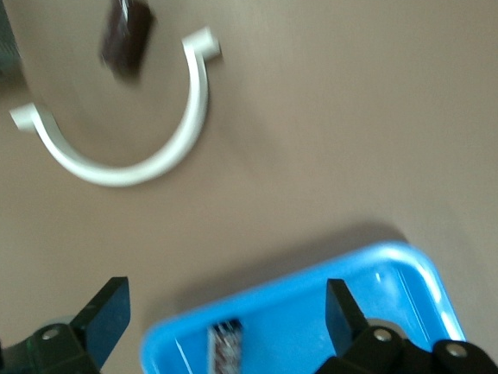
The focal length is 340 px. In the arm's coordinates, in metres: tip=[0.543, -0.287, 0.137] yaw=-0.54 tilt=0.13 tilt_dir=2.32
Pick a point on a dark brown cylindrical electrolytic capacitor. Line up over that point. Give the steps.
Dark brown cylindrical electrolytic capacitor: pixel (129, 19)
Where the gripper would land: (257, 231)
Error right in the image ≈ -0.101 m
Error up in the image ≈ 0.186 m
Image right, in the arm's axes = (cos(yaw), sin(yaw)) = (cos(-0.54), sin(-0.54)) = (0.858, -0.514)
Image up, in the arm's axes = (-sin(yaw), cos(yaw)) = (0.514, 0.858)
Move = error right * image right + error up * image up = -0.101 * (0.858, -0.514) + 0.186 * (0.514, 0.858) = (0.009, 0.212) m
Target = tip + move = (0.543, -0.287) + (0.009, 0.212) = (0.552, -0.075) m
Distance to move = sqrt(0.009^2 + 0.212^2) = 0.212 m
Lined up already (within 0.02 m)? 0.212 >= 0.02, so no
